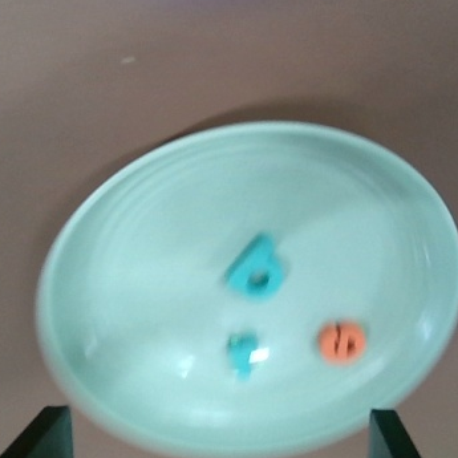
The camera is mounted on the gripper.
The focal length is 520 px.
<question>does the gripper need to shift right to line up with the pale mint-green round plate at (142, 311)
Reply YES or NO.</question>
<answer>NO</answer>
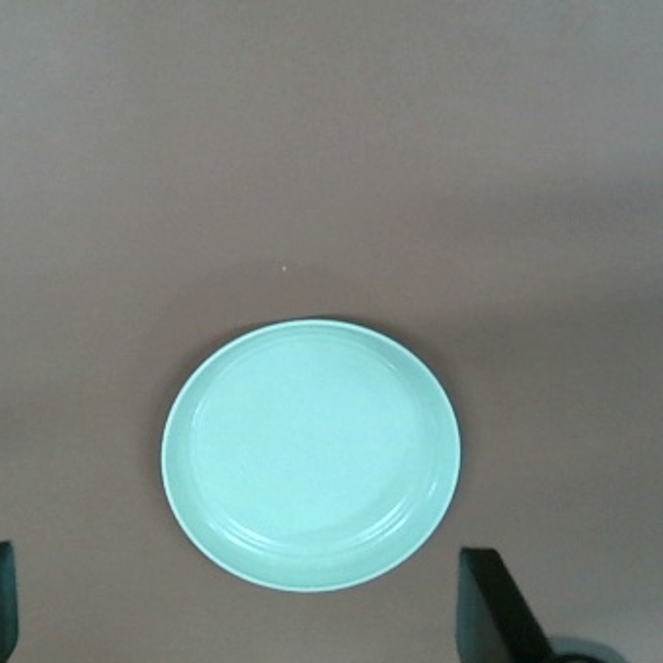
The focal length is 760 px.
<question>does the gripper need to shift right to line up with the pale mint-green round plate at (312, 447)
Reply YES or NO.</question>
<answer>YES</answer>
